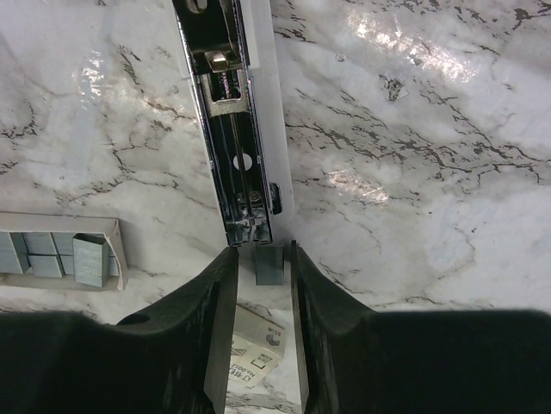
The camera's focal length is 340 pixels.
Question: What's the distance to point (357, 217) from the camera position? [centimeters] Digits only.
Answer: 14.2

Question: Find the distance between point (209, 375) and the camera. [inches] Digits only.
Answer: 3.2

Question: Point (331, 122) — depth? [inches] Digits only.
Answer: 4.8

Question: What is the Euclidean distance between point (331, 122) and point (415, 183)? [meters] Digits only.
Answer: 0.043

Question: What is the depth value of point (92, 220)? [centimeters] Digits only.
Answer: 14.1

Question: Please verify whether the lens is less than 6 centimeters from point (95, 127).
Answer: no

